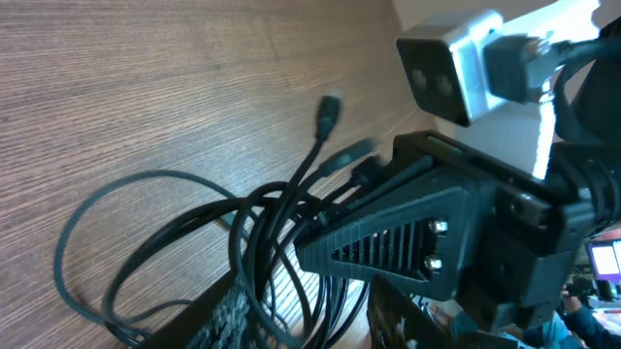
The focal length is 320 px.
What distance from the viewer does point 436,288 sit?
154 mm

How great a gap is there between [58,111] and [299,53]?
293mm

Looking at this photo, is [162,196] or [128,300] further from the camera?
[162,196]

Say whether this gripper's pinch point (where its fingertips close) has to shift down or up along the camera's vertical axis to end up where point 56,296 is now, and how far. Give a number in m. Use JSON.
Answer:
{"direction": "down", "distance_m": 0.042}

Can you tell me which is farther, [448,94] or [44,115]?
[44,115]

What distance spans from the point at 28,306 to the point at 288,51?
0.358 meters

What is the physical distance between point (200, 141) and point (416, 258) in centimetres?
22.0

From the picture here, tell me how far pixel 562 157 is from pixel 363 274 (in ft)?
0.391

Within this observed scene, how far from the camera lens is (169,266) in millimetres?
250

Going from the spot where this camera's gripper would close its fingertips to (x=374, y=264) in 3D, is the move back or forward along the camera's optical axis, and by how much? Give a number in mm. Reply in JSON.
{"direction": "forward", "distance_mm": 56}

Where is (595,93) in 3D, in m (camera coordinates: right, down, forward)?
(0.137, -0.040, 0.151)

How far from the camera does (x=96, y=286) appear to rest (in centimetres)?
21.2

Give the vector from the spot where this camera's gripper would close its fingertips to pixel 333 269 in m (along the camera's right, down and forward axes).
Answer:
(0.011, 0.011, 0.054)

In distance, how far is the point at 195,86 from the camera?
0.299 meters

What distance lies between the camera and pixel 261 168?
34.0cm

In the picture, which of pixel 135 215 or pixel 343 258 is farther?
pixel 135 215

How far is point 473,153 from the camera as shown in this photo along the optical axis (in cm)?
15.9

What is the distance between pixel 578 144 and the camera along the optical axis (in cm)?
16.5

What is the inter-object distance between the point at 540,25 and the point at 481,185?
65 millimetres

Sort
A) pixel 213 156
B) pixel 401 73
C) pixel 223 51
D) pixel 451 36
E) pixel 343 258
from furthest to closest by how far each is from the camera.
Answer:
pixel 401 73 → pixel 223 51 → pixel 213 156 → pixel 343 258 → pixel 451 36

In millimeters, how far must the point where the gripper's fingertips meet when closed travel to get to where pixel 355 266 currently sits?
59

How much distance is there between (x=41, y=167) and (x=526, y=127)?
0.276 meters

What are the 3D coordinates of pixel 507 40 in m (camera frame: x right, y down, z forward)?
(0.073, -0.050, 0.116)

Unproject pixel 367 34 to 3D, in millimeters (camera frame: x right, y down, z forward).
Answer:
(106, -268, 596)

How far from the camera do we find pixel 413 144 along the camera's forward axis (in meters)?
0.172

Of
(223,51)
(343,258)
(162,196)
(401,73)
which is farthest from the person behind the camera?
(401,73)

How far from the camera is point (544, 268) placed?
0.125 metres
